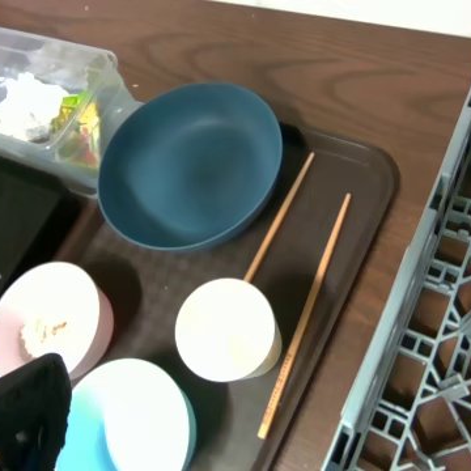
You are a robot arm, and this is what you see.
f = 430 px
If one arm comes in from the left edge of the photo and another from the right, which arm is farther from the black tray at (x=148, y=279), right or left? right
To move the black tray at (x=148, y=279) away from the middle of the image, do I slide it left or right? left
